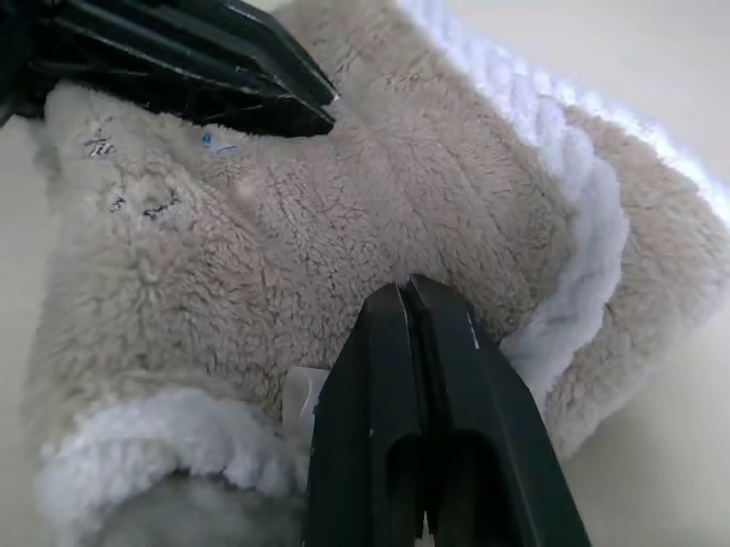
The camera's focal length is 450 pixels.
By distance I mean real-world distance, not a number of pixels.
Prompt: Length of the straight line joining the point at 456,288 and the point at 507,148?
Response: 32 mm

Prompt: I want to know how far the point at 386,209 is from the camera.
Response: 101 mm

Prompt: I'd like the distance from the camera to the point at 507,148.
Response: 94 mm

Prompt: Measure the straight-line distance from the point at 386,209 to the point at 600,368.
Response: 53 mm

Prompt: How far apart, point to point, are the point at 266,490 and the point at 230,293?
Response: 37 mm

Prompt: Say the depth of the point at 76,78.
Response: 101 mm

